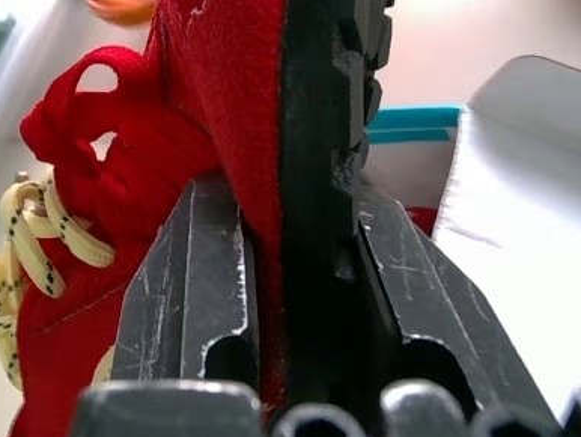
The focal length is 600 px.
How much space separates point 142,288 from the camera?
65mm

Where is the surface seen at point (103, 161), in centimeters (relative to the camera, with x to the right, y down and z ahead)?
(-3.8, -1.1, 11.7)

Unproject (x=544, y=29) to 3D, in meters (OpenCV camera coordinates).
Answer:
(0.125, -0.094, 0.297)

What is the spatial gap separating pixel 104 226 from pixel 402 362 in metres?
0.076

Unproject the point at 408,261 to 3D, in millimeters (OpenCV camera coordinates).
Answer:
(13, 5, 70)

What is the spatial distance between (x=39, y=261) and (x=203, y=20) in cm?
8.4

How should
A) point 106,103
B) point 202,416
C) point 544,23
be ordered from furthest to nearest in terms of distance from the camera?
point 544,23
point 106,103
point 202,416

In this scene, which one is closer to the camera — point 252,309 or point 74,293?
point 252,309

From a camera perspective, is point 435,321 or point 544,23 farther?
point 544,23

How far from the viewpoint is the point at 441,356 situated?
0.207 feet

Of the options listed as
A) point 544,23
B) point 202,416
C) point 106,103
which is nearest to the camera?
point 202,416

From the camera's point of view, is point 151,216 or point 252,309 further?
point 151,216

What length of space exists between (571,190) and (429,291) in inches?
7.18

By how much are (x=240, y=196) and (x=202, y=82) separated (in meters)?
0.015

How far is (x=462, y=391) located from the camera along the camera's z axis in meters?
0.061

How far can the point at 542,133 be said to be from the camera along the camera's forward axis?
237mm

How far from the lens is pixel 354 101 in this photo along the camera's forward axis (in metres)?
0.067

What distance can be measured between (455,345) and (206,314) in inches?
1.00

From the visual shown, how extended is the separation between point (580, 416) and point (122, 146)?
8.6 centimetres

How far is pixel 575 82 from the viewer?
232 mm

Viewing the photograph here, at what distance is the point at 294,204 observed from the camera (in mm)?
69

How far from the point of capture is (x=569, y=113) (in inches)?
9.16

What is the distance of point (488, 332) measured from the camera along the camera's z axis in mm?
66
